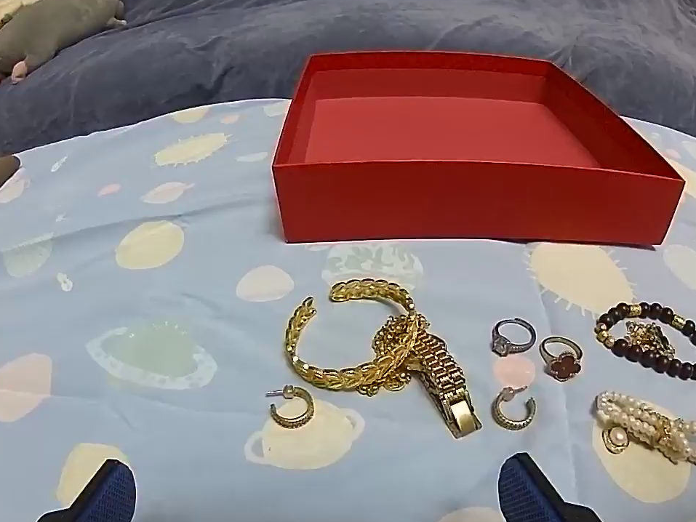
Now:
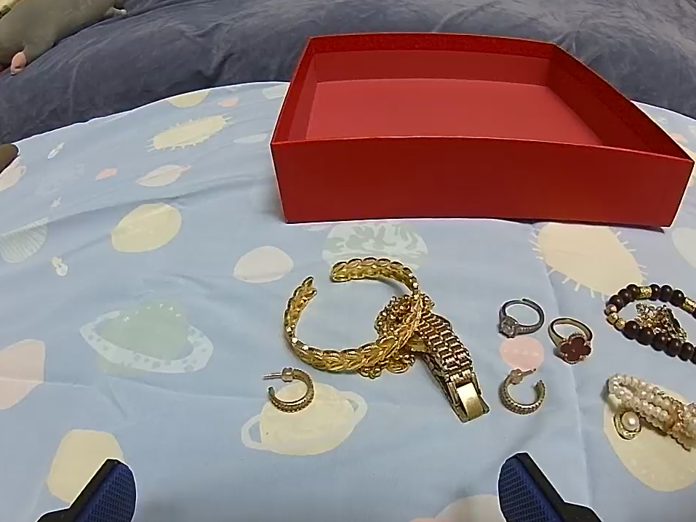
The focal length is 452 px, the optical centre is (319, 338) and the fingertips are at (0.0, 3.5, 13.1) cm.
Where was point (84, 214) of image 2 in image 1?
[89, 229]
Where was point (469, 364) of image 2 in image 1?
[462, 383]
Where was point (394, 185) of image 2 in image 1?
[391, 208]
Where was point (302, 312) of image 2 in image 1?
[302, 331]
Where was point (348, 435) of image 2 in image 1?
[347, 451]
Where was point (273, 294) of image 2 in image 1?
[275, 314]
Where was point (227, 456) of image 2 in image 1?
[231, 469]
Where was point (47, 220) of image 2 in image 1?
[52, 235]
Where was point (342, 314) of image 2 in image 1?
[341, 333]
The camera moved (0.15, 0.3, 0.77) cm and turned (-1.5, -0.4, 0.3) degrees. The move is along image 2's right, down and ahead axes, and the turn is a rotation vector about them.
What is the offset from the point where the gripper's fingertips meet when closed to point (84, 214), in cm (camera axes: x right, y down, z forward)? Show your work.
In image 1: (89, 229)
Lens distortion: too large to triangulate
Estimated depth ≈ 26.9 cm
Right of the camera ≈ -16.0 cm
Down from the camera ≈ -8.5 cm
Offset = (right, down, depth) − fingertips = (-16.0, -8.5, 26.9) − (0.0, 3.5, 13.1) = (-16.0, -12.0, 13.8) cm
Would the fingertips close on that exact spot? no
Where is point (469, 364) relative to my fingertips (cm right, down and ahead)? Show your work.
In image 1: (462, 383)
Lens distortion: small
With the camera's turn undone = (462, 383) rotated by (1.5, 0.4, -0.3) degrees = (465, 370)
Parallax in y = 370 − 364 = 6 px, too small to triangulate
Estimated depth ≈ 16.1 cm
Right of the camera ≈ 5.6 cm
Down from the camera ≈ 1.0 cm
Offset = (right, down, depth) − fingertips = (5.6, 1.0, 16.1) − (0.0, 3.5, 13.1) = (5.6, -2.5, 3.0) cm
Would the fingertips close on that exact spot? no
